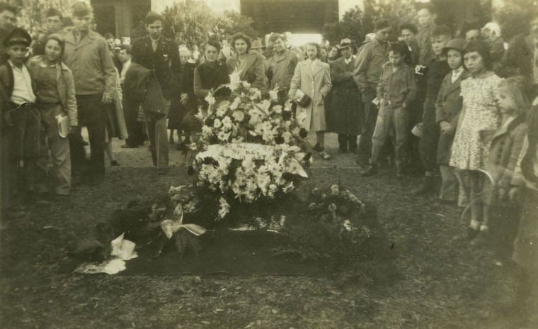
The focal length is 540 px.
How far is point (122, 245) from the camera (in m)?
4.520
